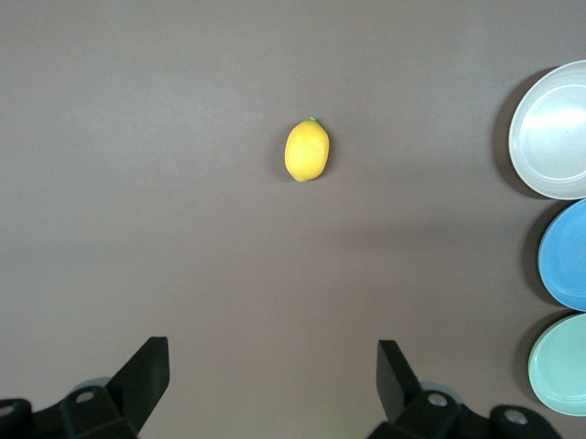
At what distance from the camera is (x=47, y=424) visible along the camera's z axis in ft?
0.331

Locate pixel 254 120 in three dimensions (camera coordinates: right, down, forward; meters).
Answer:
(-0.064, -0.158, 0.542)

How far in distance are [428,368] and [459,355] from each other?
0.188 feet

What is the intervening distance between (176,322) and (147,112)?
13.91 inches

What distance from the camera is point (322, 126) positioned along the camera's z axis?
542mm

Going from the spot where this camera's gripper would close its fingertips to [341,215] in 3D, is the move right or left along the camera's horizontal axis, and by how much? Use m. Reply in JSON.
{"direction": "right", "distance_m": 0.083}

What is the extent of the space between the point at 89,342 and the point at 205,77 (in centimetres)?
50.2

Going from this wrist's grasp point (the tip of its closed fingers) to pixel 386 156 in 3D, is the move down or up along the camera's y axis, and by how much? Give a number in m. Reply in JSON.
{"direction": "up", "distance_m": 0.166}

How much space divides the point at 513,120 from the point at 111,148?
1.997ft

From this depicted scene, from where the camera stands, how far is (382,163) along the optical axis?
21.73 inches

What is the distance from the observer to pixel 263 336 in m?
0.620

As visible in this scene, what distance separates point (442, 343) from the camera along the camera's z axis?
2.023ft

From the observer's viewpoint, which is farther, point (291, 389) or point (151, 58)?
point (291, 389)

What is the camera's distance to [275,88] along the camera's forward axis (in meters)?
0.531

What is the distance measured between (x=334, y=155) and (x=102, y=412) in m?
0.492

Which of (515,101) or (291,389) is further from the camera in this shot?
(291,389)

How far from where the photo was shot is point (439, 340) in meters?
0.616

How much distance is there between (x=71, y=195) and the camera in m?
0.572

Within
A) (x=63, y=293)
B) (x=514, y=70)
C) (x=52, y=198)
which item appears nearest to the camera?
(x=514, y=70)

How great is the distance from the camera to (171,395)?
651mm

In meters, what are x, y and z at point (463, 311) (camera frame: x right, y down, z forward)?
(0.287, 0.151, 0.603)

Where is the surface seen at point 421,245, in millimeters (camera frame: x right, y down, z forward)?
(206, 36, 579)

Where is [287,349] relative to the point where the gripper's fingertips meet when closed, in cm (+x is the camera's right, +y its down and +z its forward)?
(-0.4, 16.1, 46.1)

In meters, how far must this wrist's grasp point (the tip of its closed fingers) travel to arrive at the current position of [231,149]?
0.436

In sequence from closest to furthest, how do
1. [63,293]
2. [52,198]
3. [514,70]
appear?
1. [514,70]
2. [52,198]
3. [63,293]

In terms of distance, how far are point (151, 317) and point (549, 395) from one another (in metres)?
0.712

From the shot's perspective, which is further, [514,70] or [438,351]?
[438,351]
